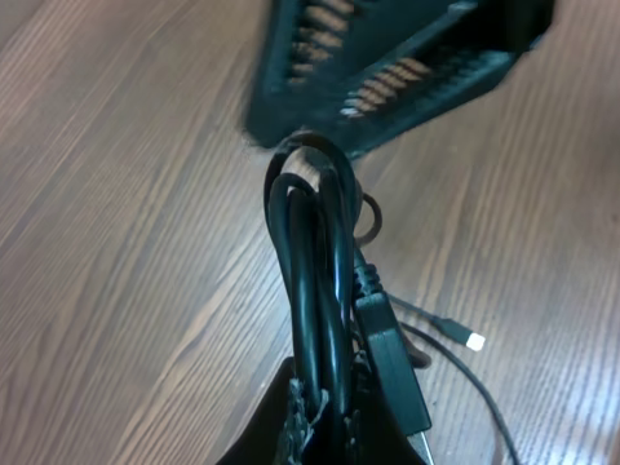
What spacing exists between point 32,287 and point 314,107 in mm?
398

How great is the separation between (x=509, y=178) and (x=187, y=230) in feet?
1.03

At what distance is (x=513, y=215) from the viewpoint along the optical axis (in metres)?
0.38

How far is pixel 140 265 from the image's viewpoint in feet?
1.33

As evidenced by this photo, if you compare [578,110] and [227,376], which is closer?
[227,376]

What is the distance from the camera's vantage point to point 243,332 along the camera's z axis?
37.6cm

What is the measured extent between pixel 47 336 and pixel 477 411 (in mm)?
384

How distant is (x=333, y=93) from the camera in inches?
4.72

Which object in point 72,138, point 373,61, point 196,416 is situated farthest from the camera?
point 72,138

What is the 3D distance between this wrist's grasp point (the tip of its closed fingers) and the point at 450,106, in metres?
0.10

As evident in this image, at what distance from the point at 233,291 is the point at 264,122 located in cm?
28.1

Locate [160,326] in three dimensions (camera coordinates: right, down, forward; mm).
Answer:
(-133, 84, 385)

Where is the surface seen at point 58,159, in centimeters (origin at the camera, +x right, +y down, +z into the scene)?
(-26.0, -7.6, 44.9)

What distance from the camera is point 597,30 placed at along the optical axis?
0.43 m

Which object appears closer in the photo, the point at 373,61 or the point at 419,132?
the point at 373,61

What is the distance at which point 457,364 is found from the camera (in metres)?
0.35

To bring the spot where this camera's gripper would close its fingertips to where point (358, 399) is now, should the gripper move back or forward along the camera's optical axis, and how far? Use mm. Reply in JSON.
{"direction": "back", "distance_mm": 20}

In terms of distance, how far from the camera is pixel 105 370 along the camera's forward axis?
378 mm

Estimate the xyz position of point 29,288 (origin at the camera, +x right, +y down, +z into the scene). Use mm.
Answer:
(-264, 53, 409)

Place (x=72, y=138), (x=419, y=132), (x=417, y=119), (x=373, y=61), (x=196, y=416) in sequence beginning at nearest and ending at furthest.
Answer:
(x=373, y=61), (x=417, y=119), (x=196, y=416), (x=419, y=132), (x=72, y=138)

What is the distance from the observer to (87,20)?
504mm

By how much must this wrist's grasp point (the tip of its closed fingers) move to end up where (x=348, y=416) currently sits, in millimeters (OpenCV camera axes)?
(2, 0, -18)

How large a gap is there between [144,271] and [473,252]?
0.31 m

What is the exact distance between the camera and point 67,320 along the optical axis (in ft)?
1.30

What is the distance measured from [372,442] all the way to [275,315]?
1.056 feet

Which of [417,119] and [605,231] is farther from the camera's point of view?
[605,231]

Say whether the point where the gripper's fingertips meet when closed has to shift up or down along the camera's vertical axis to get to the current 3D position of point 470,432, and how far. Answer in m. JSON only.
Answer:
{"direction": "down", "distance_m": 0.129}
